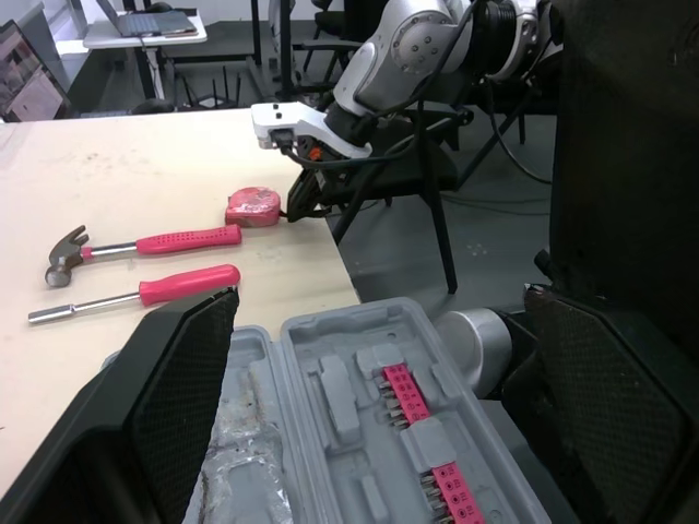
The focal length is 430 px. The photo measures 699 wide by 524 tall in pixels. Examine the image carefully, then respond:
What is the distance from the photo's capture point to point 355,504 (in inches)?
9.55

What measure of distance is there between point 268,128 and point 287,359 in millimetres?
216

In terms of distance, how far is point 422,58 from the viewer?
0.346m

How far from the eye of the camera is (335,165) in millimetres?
408

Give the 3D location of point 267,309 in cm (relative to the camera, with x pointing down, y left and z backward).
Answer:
(4.1, 7.1, -37.1)

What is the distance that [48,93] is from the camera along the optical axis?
1.009 meters

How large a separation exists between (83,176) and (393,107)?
39.8 centimetres

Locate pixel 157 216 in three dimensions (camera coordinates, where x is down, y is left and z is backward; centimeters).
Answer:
(-4.9, 20.9, -46.9)

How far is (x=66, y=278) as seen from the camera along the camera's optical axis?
0.381m

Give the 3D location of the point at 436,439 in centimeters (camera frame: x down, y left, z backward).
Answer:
(11.4, -5.6, -27.4)

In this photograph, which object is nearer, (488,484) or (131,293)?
(488,484)

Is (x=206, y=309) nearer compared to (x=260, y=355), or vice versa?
(x=206, y=309)

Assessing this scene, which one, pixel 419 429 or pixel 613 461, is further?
pixel 419 429

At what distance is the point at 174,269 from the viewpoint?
1.336ft

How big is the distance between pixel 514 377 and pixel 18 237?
0.502 metres

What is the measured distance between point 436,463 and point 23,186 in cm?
55.1

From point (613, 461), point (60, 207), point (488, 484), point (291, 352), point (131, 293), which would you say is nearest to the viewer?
point (613, 461)

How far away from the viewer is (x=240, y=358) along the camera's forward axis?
321 mm

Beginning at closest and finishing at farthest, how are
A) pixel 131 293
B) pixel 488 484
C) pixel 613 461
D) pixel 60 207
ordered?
pixel 613 461 < pixel 488 484 < pixel 131 293 < pixel 60 207

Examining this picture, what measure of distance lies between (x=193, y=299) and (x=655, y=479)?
84 mm

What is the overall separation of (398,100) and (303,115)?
92mm

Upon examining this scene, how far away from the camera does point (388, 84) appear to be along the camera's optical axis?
1.206 feet

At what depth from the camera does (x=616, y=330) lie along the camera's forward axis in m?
0.072
